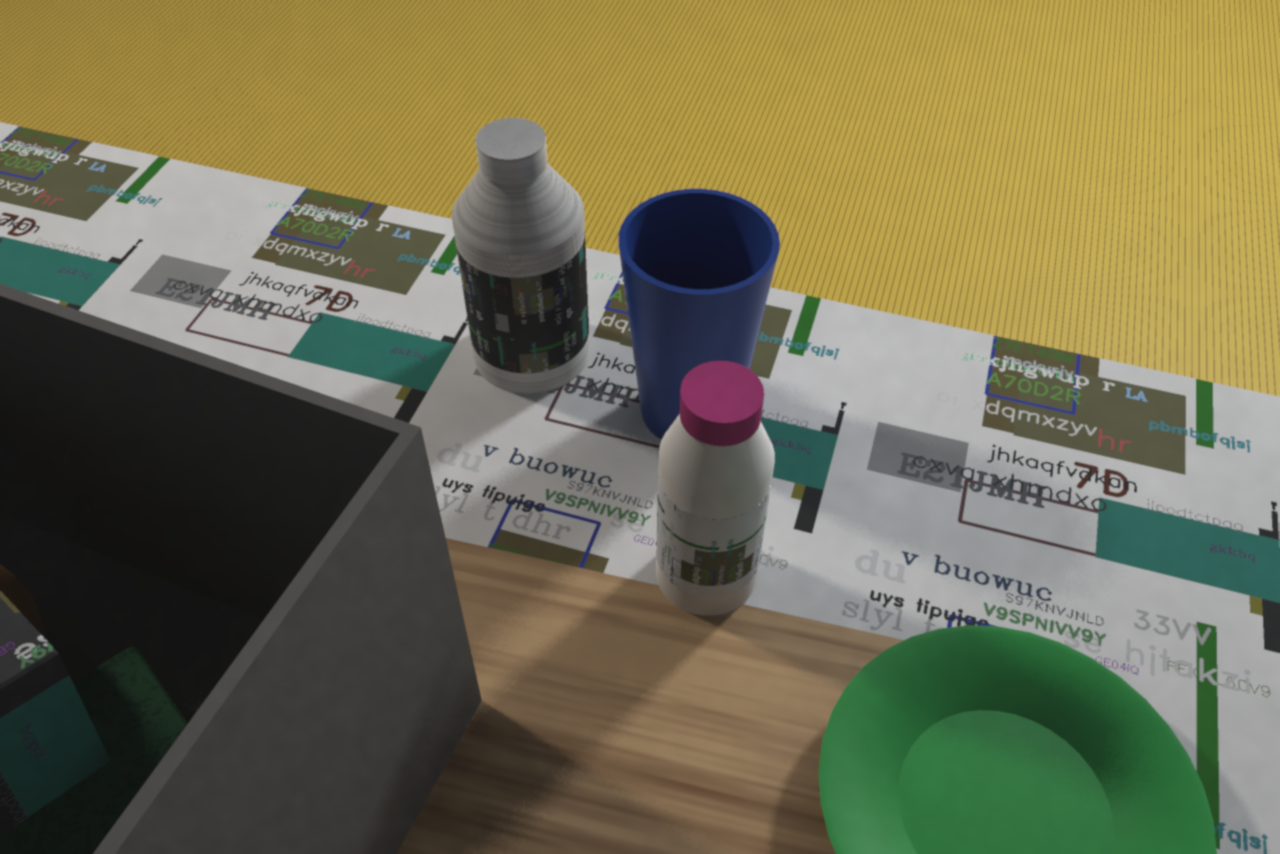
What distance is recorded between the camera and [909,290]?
1.50 metres

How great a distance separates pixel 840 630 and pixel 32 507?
351mm

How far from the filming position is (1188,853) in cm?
40.1

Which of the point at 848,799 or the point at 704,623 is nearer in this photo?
the point at 848,799

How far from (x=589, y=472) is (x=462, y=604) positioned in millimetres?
90

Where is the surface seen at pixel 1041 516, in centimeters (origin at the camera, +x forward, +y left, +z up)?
(51.6, -18.4, -4.1)

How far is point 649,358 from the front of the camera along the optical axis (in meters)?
0.50

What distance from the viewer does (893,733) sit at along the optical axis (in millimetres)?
437

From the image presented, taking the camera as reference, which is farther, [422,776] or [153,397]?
[422,776]

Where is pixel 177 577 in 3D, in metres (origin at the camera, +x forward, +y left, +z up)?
(0.479, 0.196, -0.064)

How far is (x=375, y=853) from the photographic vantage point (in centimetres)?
39.4

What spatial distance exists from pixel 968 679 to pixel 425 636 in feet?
0.71

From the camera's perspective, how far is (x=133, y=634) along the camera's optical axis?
47.0cm

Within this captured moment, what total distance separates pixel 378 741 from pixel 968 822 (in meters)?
0.22

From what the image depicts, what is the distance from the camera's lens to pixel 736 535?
17.20 inches

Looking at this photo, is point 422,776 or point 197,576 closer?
point 422,776

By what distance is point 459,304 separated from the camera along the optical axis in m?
0.60

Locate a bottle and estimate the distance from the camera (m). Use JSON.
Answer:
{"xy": [522, 263], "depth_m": 0.498}
